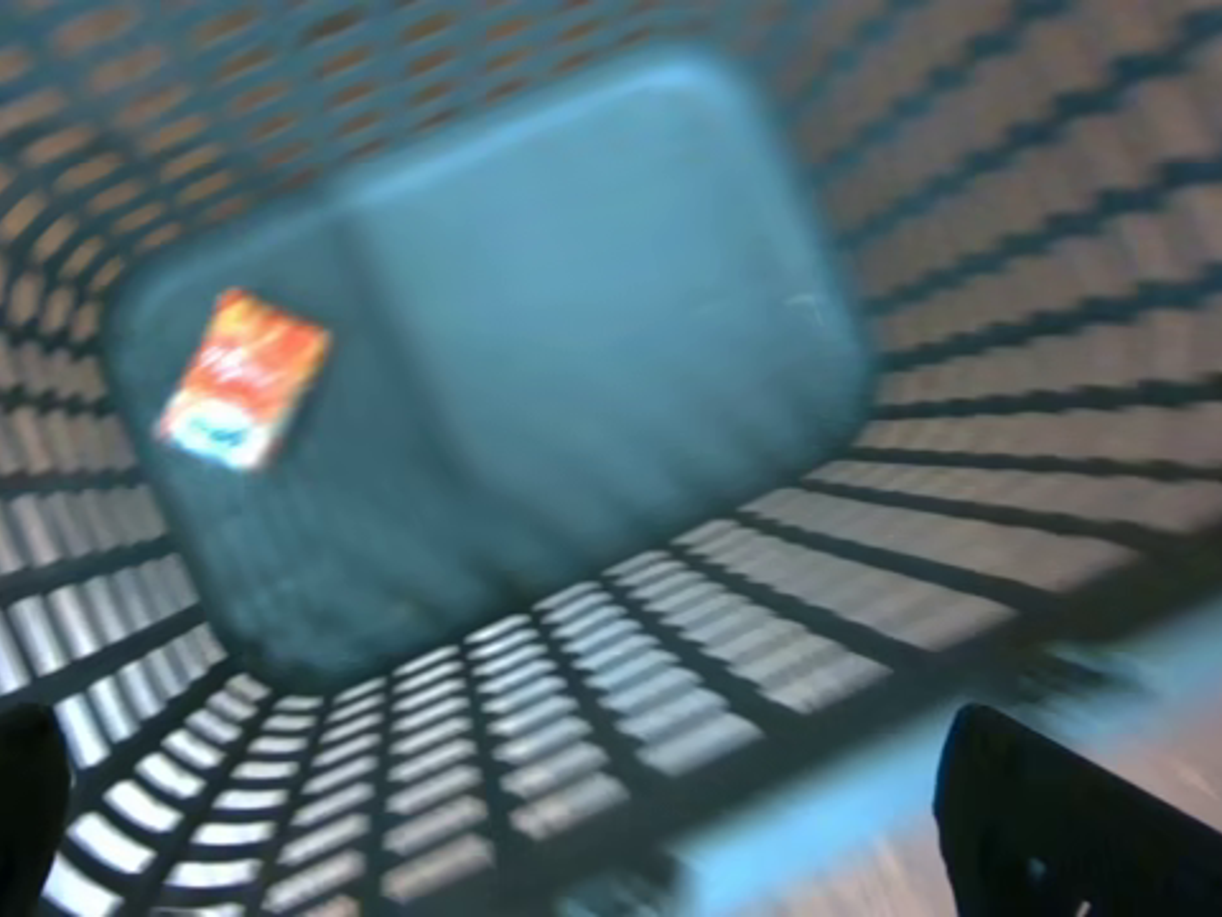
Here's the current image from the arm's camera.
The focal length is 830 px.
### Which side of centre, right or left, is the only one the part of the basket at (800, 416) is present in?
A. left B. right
B. right

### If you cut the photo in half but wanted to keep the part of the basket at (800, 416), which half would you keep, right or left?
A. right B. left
A. right

